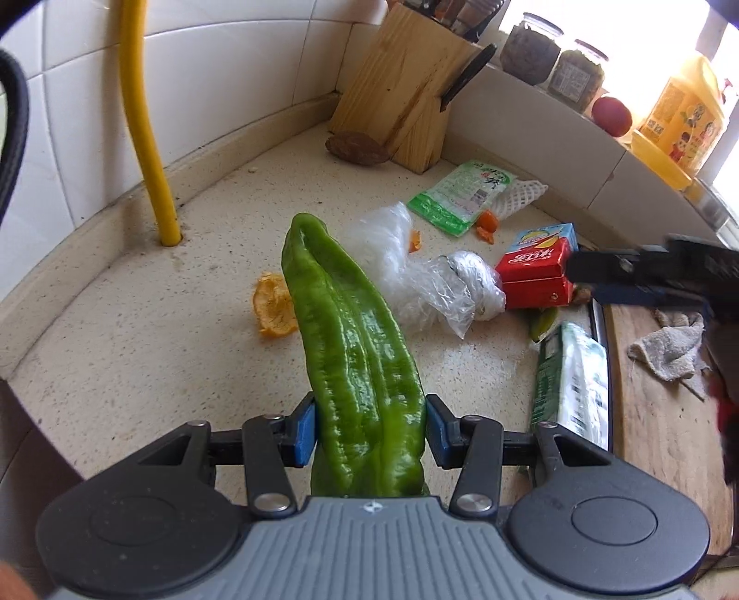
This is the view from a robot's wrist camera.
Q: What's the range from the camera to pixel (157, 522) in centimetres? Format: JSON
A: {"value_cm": 4.8}
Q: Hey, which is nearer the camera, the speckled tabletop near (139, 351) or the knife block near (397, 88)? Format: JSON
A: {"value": "speckled tabletop"}
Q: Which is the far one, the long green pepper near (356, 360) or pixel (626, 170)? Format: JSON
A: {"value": "pixel (626, 170)"}
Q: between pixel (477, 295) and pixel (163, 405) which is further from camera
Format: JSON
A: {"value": "pixel (477, 295)"}
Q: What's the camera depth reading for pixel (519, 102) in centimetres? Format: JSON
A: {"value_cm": 39.5}
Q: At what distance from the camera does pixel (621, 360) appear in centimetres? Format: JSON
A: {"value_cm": 28.1}
